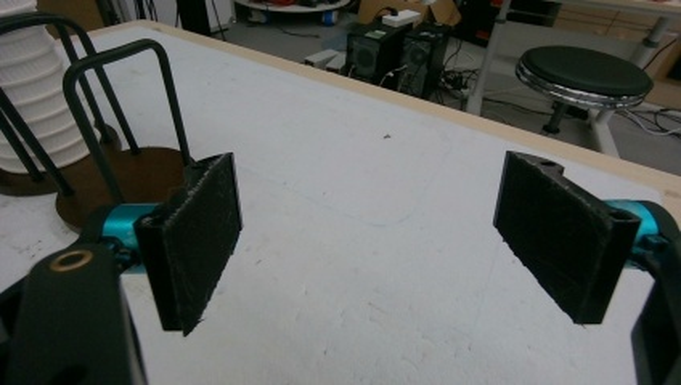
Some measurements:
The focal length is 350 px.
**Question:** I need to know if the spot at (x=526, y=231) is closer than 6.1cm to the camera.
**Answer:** nope

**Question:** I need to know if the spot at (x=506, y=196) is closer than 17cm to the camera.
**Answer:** yep

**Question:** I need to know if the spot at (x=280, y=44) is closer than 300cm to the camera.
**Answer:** yep

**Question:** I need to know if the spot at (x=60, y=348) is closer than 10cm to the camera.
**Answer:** yep

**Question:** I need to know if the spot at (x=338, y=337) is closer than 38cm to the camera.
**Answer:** yep

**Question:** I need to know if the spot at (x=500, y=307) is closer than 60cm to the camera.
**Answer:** yep

